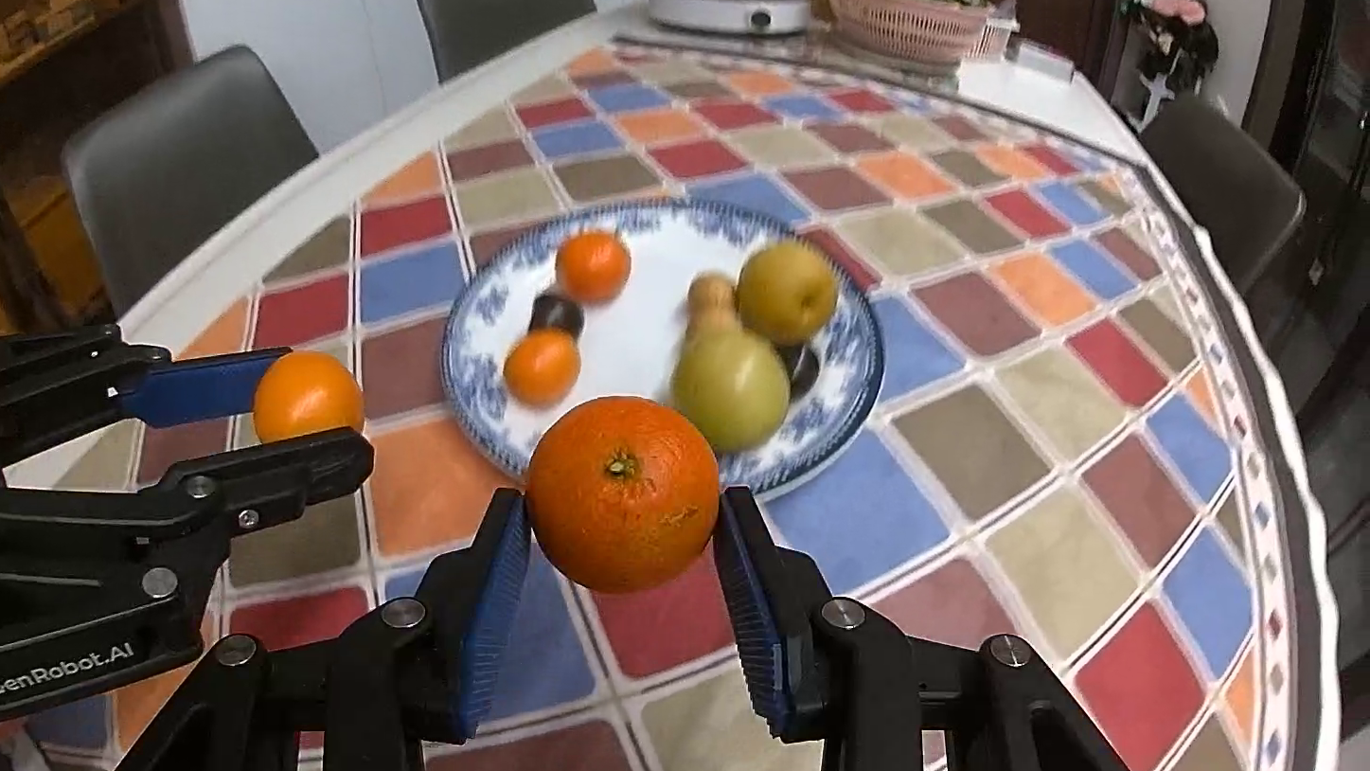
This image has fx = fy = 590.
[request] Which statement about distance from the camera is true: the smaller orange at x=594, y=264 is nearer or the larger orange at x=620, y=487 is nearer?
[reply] the larger orange is nearer
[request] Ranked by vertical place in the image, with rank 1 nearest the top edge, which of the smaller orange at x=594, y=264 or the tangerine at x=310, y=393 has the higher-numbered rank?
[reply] the tangerine
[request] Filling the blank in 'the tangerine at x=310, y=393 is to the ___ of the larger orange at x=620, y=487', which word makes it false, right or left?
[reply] right
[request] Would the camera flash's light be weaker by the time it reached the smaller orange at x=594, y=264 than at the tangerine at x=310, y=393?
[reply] yes
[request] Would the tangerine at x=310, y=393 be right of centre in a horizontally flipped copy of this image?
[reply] yes
